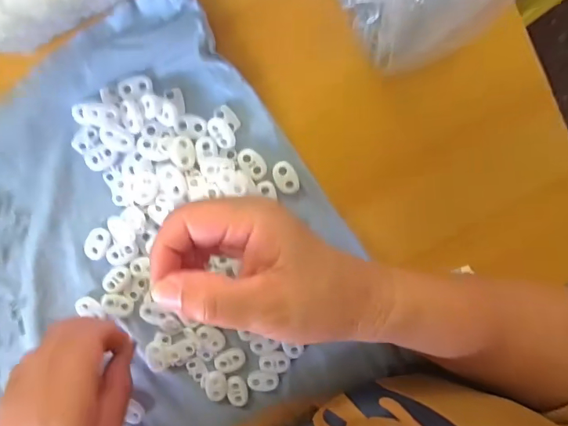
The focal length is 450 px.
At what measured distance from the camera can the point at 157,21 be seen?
27.4cm

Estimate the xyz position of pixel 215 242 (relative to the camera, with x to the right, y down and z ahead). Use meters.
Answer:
(-0.033, 0.014, 0.212)

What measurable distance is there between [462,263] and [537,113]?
111mm

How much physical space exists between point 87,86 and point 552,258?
0.336 metres

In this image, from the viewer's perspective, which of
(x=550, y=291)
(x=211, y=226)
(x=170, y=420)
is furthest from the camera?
(x=170, y=420)

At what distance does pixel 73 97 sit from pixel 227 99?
0.328ft

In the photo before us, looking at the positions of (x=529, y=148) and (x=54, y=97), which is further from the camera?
(x=529, y=148)

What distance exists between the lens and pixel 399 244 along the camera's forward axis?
32.6cm

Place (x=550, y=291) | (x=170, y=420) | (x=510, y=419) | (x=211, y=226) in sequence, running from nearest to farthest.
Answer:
(x=211, y=226)
(x=510, y=419)
(x=550, y=291)
(x=170, y=420)

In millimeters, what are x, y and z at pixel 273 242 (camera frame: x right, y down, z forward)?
(-5, 14, 210)

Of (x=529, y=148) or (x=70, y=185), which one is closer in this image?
(x=70, y=185)

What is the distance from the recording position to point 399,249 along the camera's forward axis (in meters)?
0.326

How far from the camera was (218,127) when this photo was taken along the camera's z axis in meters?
0.287

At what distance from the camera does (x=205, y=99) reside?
291mm

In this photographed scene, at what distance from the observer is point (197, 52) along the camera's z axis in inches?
10.83

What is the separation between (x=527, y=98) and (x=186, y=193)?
9.26 inches

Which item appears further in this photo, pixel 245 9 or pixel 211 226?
pixel 245 9

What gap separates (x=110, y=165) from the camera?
0.290 metres

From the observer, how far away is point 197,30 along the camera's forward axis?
0.272 m

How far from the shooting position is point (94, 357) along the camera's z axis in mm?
245

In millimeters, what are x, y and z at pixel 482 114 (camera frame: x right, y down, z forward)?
(133, -67, 318)

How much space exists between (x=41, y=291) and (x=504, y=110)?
0.340 metres

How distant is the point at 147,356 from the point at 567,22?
3.065 feet
